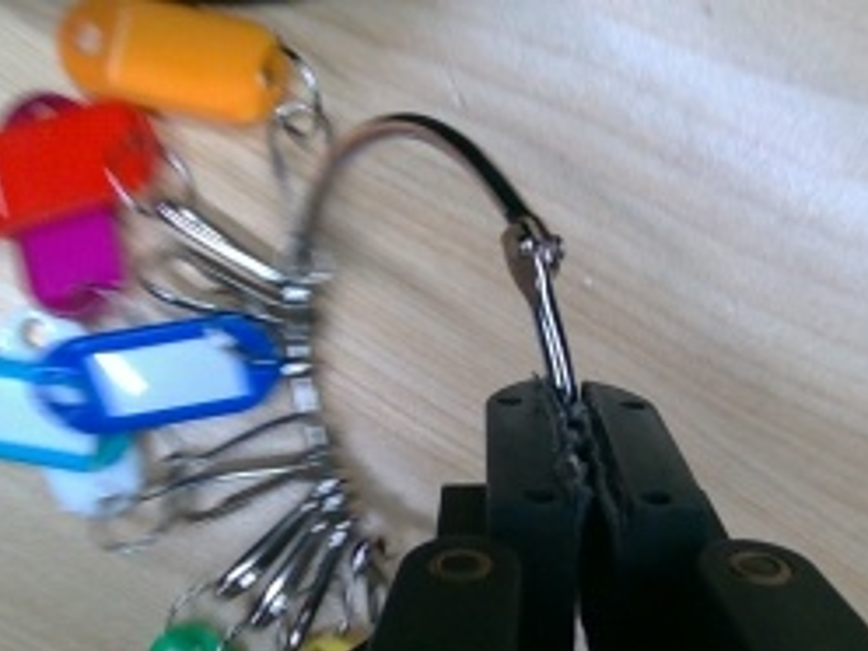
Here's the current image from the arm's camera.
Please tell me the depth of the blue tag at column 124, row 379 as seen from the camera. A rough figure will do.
163 millimetres

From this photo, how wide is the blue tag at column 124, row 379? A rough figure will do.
20 millimetres

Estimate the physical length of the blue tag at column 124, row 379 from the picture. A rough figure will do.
52 millimetres

